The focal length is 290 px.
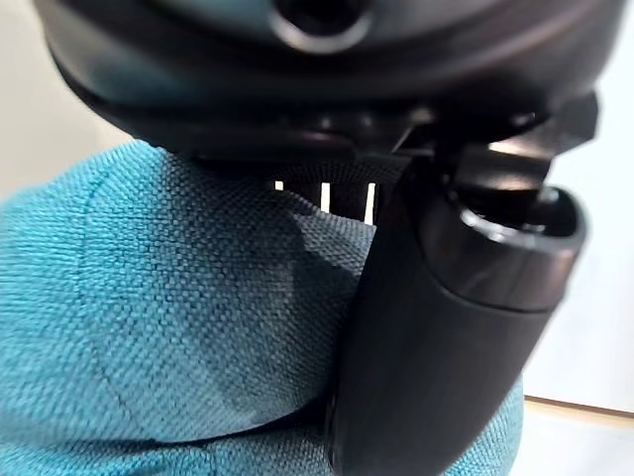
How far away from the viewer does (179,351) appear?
6.4 cm

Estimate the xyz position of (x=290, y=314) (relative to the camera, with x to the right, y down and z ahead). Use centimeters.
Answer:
(-1.0, 1.5, 7.1)

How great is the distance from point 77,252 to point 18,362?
26mm

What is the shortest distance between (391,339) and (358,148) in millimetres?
43

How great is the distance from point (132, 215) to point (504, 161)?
0.256 feet

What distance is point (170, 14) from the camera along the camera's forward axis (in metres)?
0.040

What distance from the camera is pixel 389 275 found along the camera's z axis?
68mm

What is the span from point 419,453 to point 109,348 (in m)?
0.075

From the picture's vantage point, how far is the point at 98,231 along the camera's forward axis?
6.3 cm

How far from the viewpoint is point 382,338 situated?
0.069 metres

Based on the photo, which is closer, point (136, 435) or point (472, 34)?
point (472, 34)

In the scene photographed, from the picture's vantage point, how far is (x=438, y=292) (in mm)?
61

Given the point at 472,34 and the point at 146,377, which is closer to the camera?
the point at 472,34

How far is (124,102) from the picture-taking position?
0.054m

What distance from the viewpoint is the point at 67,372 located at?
6.0 centimetres

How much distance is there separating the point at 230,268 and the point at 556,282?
0.068m

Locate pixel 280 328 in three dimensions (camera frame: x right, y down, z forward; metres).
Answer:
(-0.012, 0.018, 0.070)

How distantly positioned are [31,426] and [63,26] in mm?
79

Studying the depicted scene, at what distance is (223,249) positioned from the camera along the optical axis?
0.217ft

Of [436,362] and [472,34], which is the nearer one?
[472,34]

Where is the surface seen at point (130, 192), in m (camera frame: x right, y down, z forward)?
(-0.045, -0.014, 0.066)
